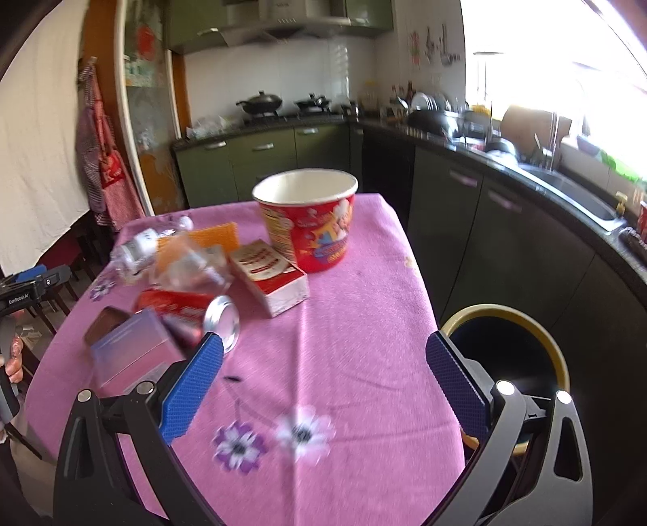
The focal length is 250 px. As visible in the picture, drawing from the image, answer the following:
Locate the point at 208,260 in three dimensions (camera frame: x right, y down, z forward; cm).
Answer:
(-14.1, -0.8, 29.2)

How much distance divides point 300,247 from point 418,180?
2.747ft

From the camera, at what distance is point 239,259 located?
0.32m

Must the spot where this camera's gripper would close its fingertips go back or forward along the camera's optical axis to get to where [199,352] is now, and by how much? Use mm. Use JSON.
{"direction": "back", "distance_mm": 40}

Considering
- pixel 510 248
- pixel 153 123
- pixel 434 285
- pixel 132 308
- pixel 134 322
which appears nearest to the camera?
pixel 134 322

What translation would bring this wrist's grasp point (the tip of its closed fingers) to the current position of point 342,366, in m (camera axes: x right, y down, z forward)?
(0.019, 0.058, 0.096)

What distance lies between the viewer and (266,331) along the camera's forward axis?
26.2cm

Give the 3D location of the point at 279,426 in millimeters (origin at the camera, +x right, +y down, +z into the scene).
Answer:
(-35, 135, 178)

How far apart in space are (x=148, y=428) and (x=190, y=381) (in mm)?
32

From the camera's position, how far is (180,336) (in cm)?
19.6

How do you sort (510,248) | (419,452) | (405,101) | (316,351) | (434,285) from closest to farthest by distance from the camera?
1. (419,452)
2. (316,351)
3. (510,248)
4. (434,285)
5. (405,101)

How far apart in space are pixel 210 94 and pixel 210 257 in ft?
7.01

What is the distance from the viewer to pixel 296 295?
0.29 metres

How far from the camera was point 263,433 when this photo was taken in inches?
6.81

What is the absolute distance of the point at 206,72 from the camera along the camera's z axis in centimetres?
148.2

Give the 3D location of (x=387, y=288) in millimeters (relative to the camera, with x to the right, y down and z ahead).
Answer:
(83, 26, 306)

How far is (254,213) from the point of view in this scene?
46.6 cm

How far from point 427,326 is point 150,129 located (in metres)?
1.69

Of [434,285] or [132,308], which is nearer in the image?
[132,308]

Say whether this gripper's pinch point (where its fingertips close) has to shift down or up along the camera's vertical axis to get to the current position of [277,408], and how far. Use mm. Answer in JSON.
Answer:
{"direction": "down", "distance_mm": 87}

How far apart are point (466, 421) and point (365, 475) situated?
0.13 meters

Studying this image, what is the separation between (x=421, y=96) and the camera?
1.23 meters

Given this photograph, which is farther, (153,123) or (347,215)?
(153,123)

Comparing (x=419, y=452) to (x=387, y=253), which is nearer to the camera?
(x=419, y=452)

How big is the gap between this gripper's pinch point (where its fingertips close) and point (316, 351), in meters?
0.12

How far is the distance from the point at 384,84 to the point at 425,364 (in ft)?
7.48

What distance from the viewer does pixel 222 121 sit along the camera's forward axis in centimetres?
163.1
